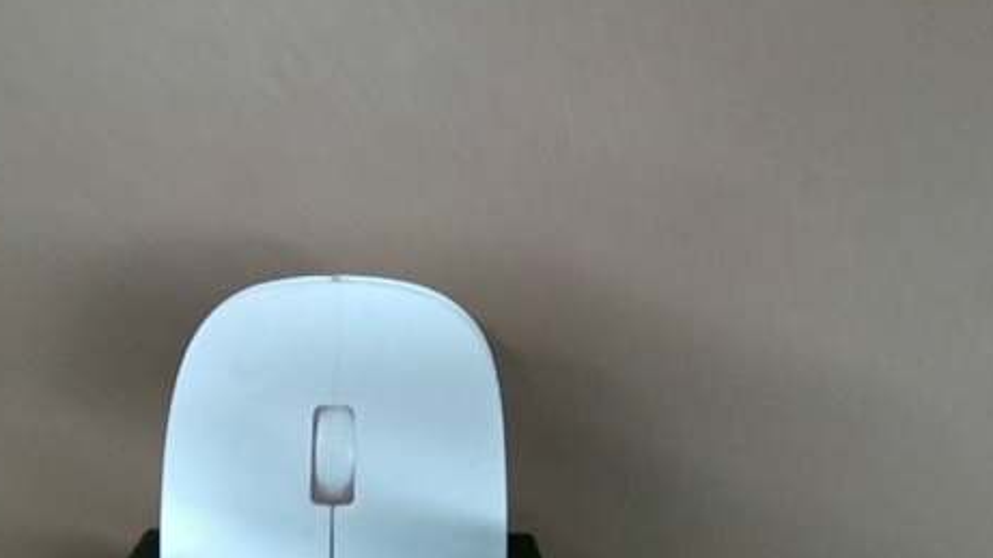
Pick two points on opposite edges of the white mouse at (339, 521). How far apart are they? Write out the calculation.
Physical size ≈ 5.8 cm
Edge pixels: (160, 521), (505, 521)
Size in pixels = 505 - 160 = 345 px
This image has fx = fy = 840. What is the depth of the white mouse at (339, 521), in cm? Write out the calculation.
Distance = focal length × physical size / size in pixels = 840 × 5.8 / 345 = 14.1 cm
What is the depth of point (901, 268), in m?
0.180
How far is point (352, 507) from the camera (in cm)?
14.1
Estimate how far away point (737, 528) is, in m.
0.185
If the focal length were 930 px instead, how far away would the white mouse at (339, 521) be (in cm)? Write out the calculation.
Distance = focal length × physical size / size in pixels = 930 × 5.8 / 345 = 15.6 cm
